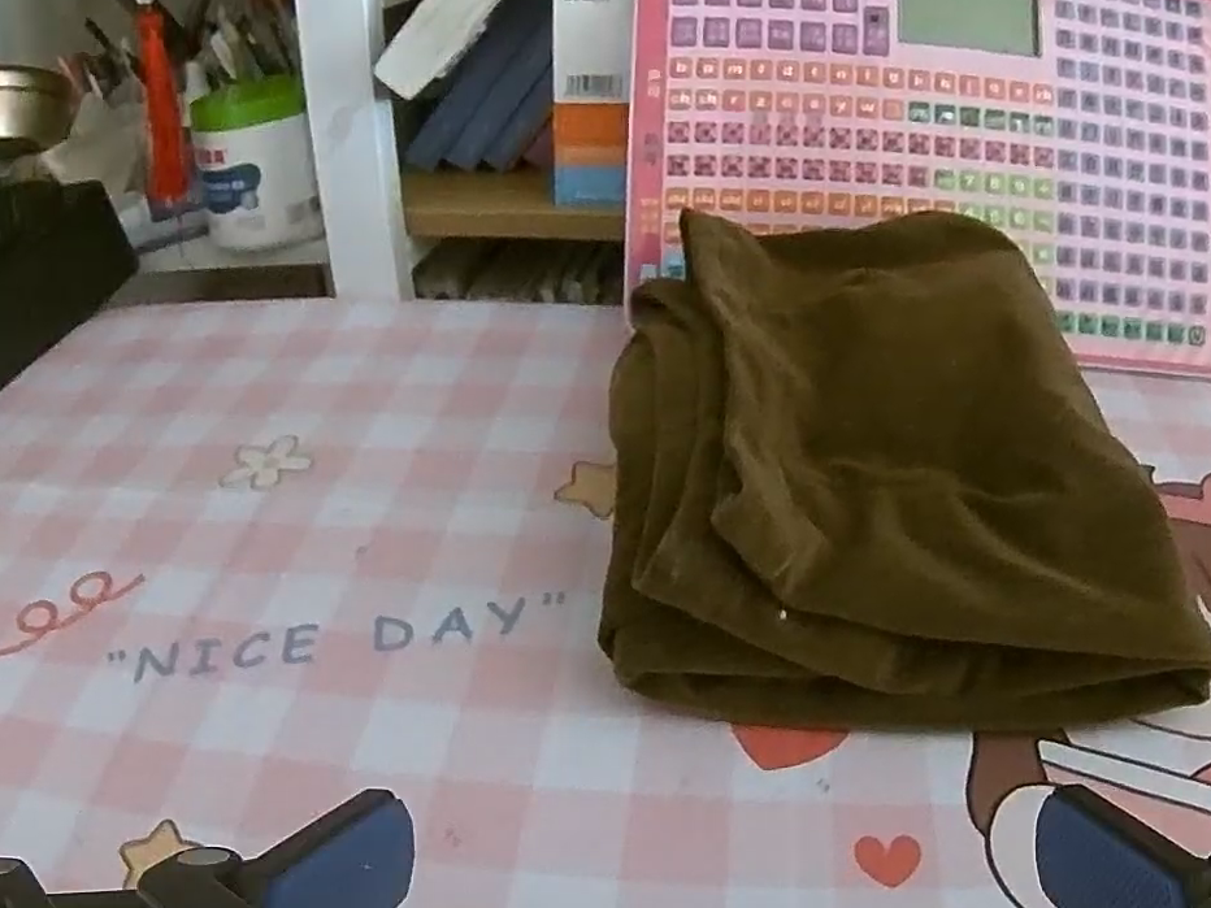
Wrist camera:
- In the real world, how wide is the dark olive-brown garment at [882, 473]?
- 15.6 centimeters.
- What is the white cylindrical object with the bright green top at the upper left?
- A plastic container
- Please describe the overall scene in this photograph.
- A folded olive-brown cloth item rests on a pink and white checked surface decorated with hearts, stars and the words "NICE DAY". Behind it stands a pink panel covered with rows of small colourful keys or squares, beside shelves holding books and a white container with a green top. Two dark gripper fingers with blue pads are visible along the bottom edge.
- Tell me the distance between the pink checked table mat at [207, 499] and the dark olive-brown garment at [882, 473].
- 25.1 centimeters.
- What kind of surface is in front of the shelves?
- A desk or table with a pink and white checked covering
